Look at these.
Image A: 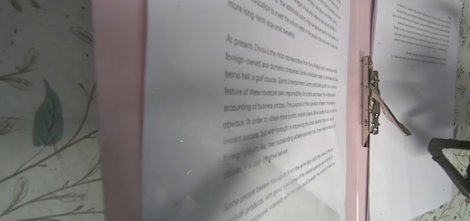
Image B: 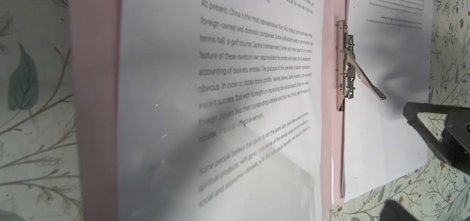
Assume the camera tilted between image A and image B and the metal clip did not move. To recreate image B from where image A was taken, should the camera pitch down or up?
down
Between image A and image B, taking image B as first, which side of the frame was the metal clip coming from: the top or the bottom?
the top
